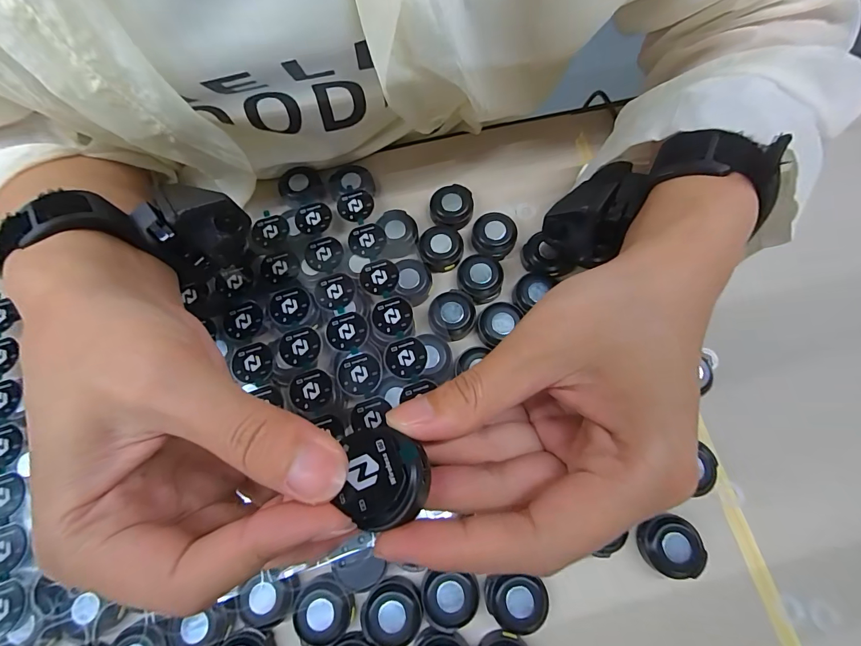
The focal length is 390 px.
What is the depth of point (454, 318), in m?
0.24
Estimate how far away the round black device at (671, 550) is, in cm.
20.0
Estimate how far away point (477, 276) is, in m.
0.24
